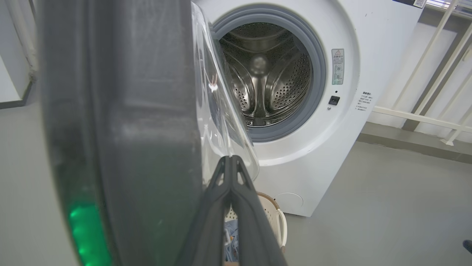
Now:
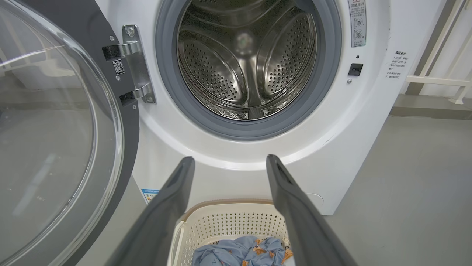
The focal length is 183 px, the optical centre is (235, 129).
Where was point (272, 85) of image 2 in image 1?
[277, 102]
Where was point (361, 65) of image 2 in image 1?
[338, 97]
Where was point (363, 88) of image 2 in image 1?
[338, 115]
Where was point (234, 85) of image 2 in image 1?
[245, 97]
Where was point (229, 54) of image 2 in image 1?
[245, 72]
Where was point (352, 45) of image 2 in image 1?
[333, 83]
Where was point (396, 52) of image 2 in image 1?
[363, 92]
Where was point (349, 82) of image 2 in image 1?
[328, 108]
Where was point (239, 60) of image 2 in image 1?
[253, 77]
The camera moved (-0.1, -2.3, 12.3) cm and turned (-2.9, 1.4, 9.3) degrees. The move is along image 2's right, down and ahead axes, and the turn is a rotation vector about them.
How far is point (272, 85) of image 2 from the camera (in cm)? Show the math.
In image 1: (277, 102)
Lens distortion: small
Corrected for the turn = (277, 102) rotated by (2.9, -1.4, -9.3) degrees = (267, 87)
Parallax in x = 267 - 272 = -5 px, too small to triangulate
Depth ≈ 66.3 cm
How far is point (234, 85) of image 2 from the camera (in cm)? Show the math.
In image 1: (245, 97)
Lens distortion: small
Corrected for the turn = (245, 97) rotated by (2.9, -1.4, -9.3) degrees = (235, 87)
Parallax in y = 87 - 85 = 2 px, too small to triangulate
Depth ≈ 66.5 cm
